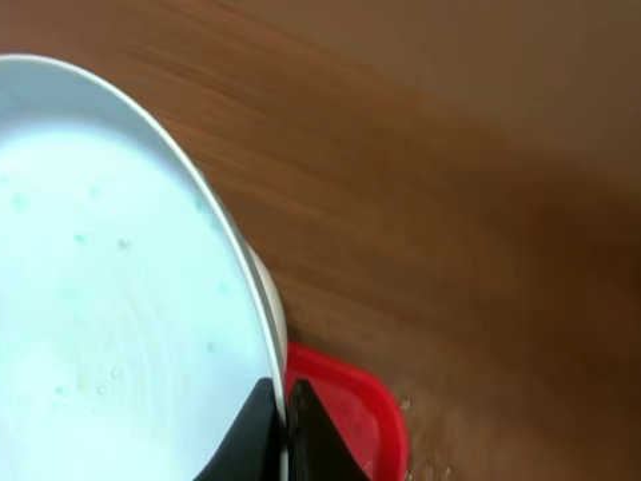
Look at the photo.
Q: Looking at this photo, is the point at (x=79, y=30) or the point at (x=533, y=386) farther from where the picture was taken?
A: point at (x=533, y=386)
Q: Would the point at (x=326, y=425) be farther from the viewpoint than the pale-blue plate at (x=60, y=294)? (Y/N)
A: N.
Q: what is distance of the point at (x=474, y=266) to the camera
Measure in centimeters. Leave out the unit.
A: 41.9
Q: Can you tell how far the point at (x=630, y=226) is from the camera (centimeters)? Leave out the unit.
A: 53.8
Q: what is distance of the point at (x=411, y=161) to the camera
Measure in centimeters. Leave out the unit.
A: 43.5
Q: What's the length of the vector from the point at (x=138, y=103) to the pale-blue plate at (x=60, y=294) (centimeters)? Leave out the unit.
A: 25.2
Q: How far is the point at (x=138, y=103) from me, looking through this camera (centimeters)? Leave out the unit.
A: 33.6
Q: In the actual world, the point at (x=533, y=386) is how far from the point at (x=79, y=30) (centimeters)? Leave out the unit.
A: 49.4
